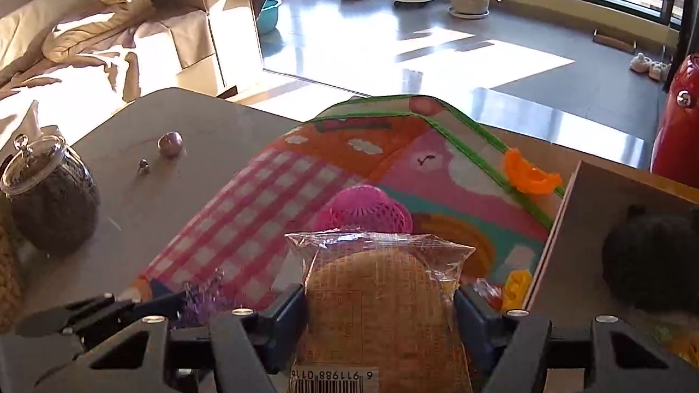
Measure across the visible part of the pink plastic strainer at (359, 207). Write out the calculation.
Real size ≈ 7.2 cm
Endpoints: (323, 207), (406, 209)
Size in the image = √((406 − 323)² + (209 − 207)²) = 83 px
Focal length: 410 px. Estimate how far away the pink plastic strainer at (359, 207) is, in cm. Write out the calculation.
Distance from the camera = focal length × real size / size in the image = 410 × 7.2 / 83 = 35.6 cm
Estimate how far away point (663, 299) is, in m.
0.238
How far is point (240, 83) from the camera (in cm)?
171.1
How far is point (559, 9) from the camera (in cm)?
236.4
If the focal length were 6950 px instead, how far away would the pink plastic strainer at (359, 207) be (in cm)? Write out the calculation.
Distance from the camera = focal length × real size / size in the image = 6950 × 7.2 / 83 = 602.9 cm
